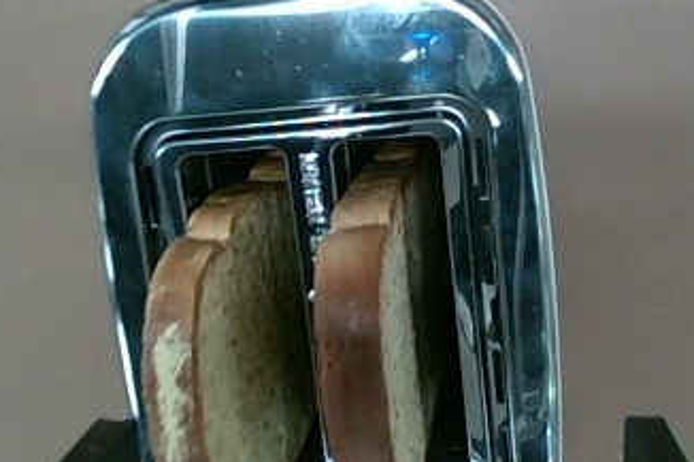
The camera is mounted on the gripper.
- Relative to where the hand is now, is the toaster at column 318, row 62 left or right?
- left
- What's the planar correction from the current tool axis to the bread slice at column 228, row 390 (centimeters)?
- left: 5.5 centimeters / down: 3.0 centimeters
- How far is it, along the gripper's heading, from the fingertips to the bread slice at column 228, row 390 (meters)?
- 0.092 meters
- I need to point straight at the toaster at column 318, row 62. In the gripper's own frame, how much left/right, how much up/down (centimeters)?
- left: 2.8 centimeters / up: 7.3 centimeters
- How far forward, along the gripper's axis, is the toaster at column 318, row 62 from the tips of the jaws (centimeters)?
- 10.9 centimeters
